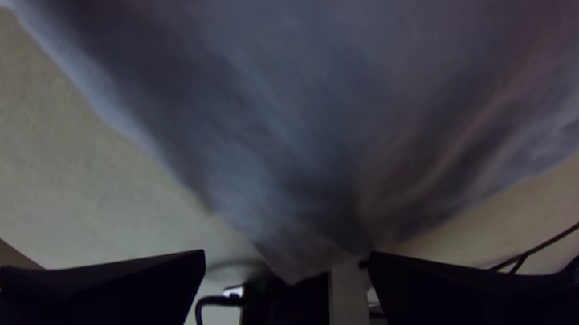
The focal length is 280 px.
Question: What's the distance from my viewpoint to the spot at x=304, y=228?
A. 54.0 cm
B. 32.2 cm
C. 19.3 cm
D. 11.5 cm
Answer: D

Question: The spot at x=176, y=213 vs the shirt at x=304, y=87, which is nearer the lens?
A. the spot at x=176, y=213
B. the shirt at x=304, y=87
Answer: B

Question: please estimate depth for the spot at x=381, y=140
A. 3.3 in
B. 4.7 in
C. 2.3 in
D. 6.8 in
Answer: A

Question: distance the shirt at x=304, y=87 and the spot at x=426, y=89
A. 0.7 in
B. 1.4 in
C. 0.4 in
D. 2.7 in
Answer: B

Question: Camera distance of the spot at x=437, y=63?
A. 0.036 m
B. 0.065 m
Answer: B

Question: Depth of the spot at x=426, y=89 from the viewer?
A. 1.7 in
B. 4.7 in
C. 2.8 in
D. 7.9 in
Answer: C

